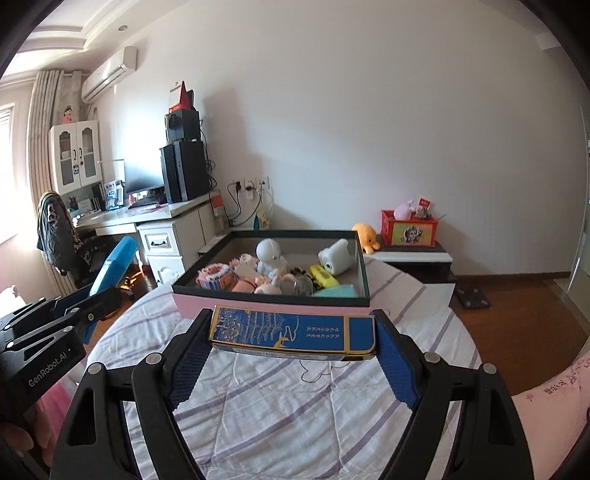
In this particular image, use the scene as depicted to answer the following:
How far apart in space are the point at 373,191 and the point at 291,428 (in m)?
1.404

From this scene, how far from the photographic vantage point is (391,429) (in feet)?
0.477

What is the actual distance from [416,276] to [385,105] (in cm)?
105.0

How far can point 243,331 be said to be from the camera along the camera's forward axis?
3.85 inches

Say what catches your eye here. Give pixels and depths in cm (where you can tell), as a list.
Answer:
- bed (295, 399): 19.6 cm
- open box (273, 307)

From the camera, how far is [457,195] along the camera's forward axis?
48.10 inches

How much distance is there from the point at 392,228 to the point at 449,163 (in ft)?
2.159

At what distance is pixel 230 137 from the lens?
136.0 centimetres

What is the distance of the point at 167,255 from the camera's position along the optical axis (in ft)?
3.818

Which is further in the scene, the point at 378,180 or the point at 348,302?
the point at 378,180

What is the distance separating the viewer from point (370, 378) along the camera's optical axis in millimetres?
207

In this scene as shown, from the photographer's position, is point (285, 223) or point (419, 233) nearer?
point (419, 233)

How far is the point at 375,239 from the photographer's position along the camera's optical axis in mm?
1205

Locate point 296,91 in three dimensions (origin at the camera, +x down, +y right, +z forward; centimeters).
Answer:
(-101.9, 3.3, 117.1)

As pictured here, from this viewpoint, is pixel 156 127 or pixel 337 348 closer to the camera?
pixel 337 348

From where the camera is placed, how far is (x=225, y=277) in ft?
1.081

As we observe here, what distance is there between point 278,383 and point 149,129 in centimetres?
203.1

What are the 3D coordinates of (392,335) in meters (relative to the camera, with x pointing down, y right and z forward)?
(0.034, 0.042, 0.083)
